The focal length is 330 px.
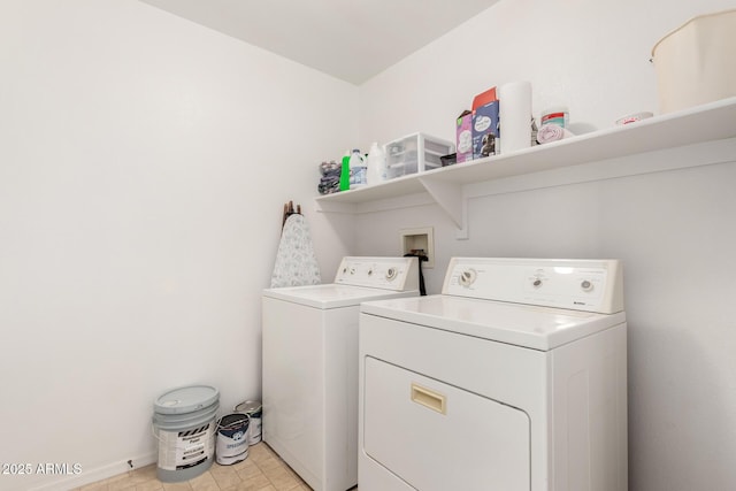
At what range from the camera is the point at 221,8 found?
181 centimetres

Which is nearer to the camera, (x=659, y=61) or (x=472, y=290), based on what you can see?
(x=659, y=61)

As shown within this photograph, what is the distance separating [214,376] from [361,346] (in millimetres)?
1142

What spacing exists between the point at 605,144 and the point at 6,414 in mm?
2651

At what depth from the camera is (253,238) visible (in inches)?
83.5

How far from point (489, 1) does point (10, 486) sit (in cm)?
321

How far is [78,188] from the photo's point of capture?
5.25ft

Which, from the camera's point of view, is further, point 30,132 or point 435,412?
point 30,132

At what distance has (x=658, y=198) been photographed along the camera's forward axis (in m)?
1.21

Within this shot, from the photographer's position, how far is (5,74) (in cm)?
146

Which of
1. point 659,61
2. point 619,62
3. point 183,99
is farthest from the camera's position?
point 183,99

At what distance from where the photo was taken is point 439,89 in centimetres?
203

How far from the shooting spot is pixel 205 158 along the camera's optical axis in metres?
1.96

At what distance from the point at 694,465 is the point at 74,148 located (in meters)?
2.84

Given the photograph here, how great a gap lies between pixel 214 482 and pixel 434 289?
1.51 m

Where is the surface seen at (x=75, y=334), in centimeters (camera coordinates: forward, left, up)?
(158, 140, -42)

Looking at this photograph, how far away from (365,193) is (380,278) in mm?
587

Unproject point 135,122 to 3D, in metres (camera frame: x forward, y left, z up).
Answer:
(1.74, 1.23, 0.65)

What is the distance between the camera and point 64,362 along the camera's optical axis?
1.55 m

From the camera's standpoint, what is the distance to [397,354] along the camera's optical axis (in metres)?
1.16

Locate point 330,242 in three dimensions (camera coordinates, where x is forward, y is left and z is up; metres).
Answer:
(2.50, 0.28, 0.03)

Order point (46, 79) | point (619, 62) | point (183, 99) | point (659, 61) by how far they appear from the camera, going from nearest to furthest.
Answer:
point (659, 61), point (619, 62), point (46, 79), point (183, 99)

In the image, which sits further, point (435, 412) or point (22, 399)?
point (22, 399)
